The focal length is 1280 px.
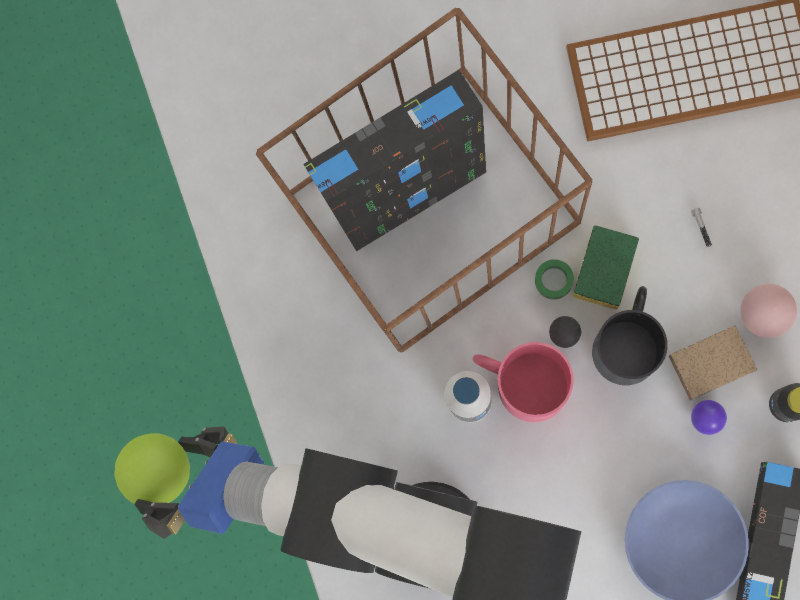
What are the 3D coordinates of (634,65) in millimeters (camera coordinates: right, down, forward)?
(301, -301, 1646)

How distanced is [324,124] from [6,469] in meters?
1.154

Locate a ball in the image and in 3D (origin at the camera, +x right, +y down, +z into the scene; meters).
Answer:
[565, 331], at (0.204, 0.039, 1.580)

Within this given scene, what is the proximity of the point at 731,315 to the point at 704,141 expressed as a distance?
22.6 cm

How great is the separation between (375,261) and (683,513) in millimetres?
496

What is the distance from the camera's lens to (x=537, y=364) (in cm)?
161.2

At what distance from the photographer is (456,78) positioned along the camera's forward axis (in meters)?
1.381

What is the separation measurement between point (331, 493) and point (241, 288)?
48.1 cm

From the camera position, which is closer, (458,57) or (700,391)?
(700,391)

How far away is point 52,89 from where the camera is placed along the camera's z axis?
2.566m

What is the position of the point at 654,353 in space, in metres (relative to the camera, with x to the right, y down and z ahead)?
(0.317, 0.067, 1.603)

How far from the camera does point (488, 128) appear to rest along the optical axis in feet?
5.469

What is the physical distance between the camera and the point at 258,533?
240.2 centimetres

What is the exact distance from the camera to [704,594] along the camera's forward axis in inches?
60.41

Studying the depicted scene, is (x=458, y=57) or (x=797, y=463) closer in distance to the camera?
(x=797, y=463)

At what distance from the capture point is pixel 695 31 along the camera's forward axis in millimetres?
1647

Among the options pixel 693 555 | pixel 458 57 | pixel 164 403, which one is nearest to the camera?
pixel 693 555

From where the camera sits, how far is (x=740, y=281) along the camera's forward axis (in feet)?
5.287
